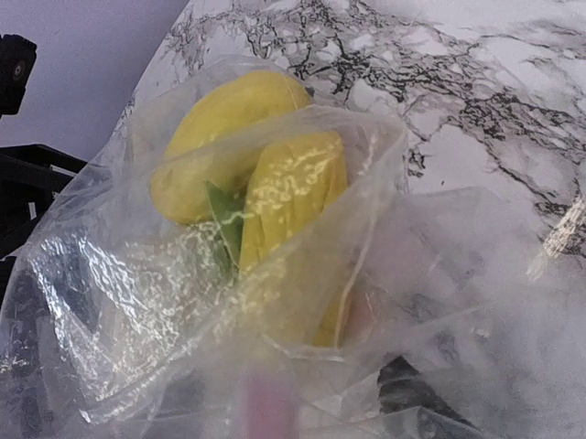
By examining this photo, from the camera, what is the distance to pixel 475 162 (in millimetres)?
118

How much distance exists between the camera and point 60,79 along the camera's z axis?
0.39 meters

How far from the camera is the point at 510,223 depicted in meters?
0.10

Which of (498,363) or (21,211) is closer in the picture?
(498,363)

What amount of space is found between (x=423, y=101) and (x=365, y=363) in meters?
0.12

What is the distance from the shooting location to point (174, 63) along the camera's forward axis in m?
0.34

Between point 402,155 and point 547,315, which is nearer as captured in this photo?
point 547,315

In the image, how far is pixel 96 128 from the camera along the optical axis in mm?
473

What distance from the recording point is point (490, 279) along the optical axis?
4.18 inches

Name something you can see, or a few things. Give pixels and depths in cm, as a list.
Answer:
- bag (440, 274): 11.9 cm
- yellow foods (228, 129): 15.1 cm

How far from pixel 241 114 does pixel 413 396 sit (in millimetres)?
151

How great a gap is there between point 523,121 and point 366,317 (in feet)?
0.36

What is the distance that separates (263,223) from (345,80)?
10.3 centimetres

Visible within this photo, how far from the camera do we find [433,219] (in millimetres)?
125

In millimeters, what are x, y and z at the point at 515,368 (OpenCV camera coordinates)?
(90, 59, 91)

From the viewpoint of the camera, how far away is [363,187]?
13.1 centimetres

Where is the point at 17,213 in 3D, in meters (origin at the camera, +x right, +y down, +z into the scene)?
(-0.199, -0.003, 0.176)

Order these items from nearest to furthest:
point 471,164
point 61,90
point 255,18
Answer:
point 471,164, point 255,18, point 61,90
